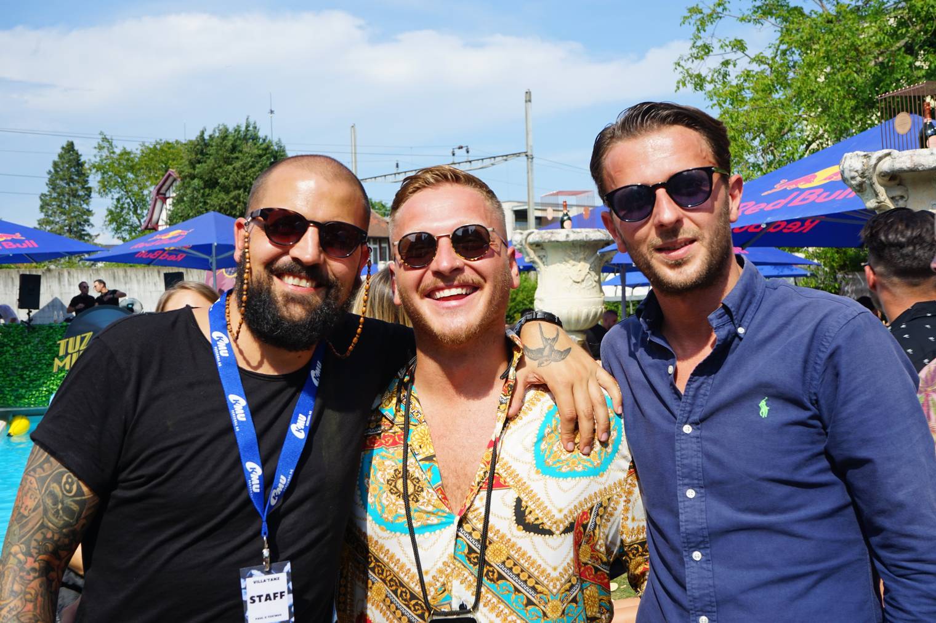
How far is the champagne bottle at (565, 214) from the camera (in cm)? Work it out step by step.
Opposite edges: (564, 199), (567, 229)
Actual size ≈ 35.5 cm
Size in pixels = √((567 − 564)² + (229 − 199)²) = 30 px
Focal length ≈ 740 px
Distance = focal length × actual size / size in pixels = 740 × 35.5 / 30 = 875.7 cm
